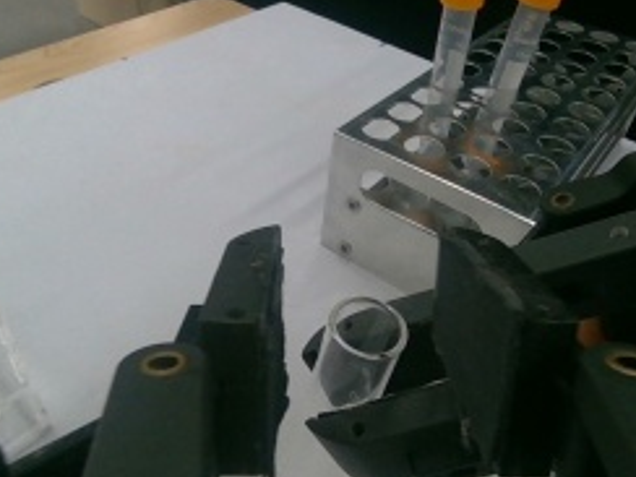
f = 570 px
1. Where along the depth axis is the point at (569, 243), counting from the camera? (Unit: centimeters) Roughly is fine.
It's roughly 13 cm from the lens.
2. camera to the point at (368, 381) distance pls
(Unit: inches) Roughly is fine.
It's roughly 5 in from the lens.
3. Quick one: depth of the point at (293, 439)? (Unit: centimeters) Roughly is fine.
23 cm, roughly.
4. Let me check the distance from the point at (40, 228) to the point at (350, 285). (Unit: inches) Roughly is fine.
It comes to 7 in.
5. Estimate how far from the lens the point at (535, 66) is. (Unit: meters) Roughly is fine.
Roughly 0.34 m.
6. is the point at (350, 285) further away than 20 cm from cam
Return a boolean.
true
